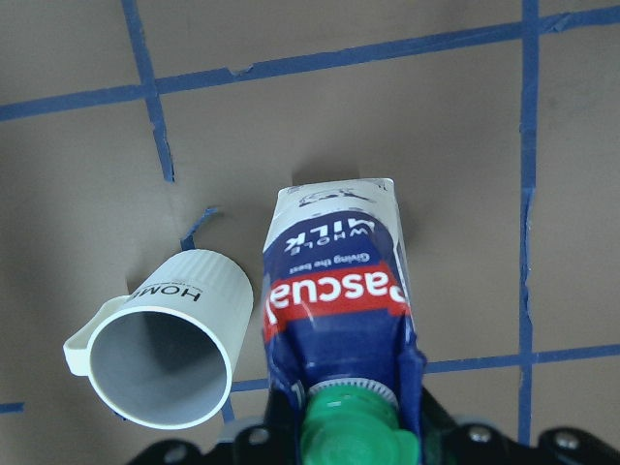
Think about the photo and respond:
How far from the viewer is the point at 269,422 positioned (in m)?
0.122

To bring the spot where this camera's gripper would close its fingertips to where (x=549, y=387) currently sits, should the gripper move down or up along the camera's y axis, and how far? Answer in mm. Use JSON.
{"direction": "down", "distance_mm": 66}

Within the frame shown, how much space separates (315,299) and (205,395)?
7.04 inches

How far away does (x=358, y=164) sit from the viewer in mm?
308

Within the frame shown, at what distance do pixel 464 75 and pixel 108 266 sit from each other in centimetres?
28.7

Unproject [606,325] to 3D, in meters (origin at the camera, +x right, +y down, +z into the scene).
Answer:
(0.223, 0.071, 0.340)

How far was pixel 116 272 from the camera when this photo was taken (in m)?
0.343

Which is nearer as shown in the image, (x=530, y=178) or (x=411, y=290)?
(x=530, y=178)

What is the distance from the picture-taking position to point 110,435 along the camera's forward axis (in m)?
0.396

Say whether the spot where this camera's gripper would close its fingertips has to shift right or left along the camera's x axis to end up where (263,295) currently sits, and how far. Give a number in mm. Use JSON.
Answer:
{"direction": "left", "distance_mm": 29}

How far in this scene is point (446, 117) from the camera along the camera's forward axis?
296 millimetres

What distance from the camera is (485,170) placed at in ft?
1.004

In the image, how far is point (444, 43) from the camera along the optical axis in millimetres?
281

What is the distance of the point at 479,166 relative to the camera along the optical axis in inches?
12.02

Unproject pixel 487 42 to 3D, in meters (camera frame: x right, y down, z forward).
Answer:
(0.109, -0.119, 0.280)

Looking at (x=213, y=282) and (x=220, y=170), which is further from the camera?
(x=220, y=170)

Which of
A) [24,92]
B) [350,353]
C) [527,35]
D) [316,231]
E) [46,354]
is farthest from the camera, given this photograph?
[46,354]

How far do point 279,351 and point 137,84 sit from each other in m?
0.233

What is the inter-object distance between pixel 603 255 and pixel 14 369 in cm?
47.3

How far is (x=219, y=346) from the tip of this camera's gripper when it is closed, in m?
0.110

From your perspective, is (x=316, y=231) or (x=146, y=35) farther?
(x=146, y=35)

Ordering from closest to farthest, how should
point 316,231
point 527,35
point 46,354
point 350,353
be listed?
point 350,353 < point 316,231 < point 527,35 < point 46,354

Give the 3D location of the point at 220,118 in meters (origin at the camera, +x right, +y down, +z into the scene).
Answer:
(-0.061, -0.076, 0.302)

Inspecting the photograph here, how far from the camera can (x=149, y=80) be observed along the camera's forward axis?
0.971ft

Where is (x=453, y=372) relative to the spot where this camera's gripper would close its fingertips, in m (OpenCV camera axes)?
(0.101, 0.054, 0.199)

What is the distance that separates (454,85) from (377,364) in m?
0.217

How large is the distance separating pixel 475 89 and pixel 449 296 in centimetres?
14.8
